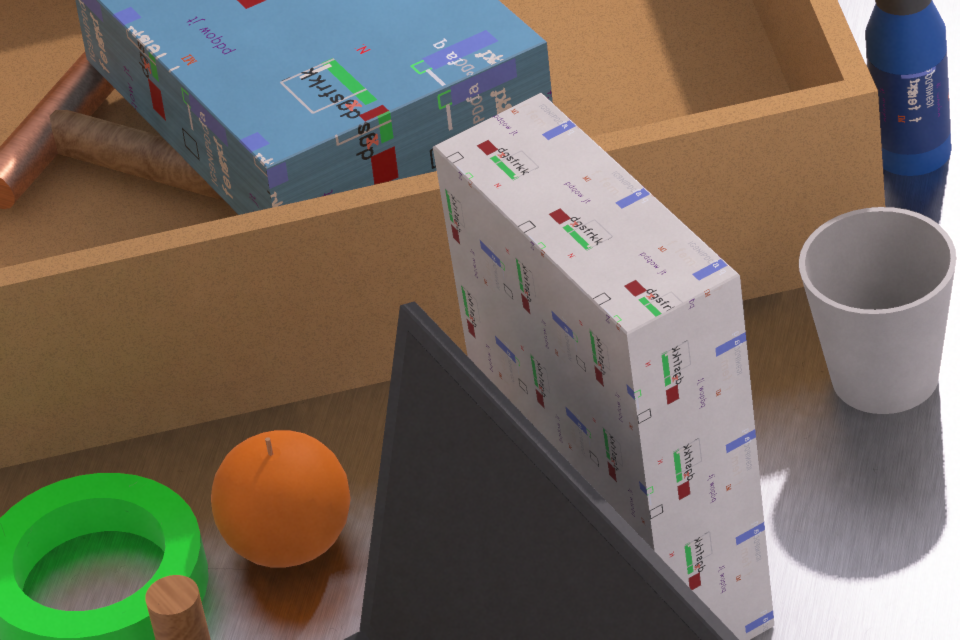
Prompt: Estimate the distance from the camera to pixel (398,100).
Response: about 2.04 metres

Prompt: Let me know the depth of the cup at (880,304).
Response: about 1.99 metres

Prompt: Does pixel (567,570) lie farther from the camera than pixel (790,356)?
Response: no

Prompt: Measure how much further back pixel (369,1) is relative to the box at (613,343).
Response: about 0.39 metres

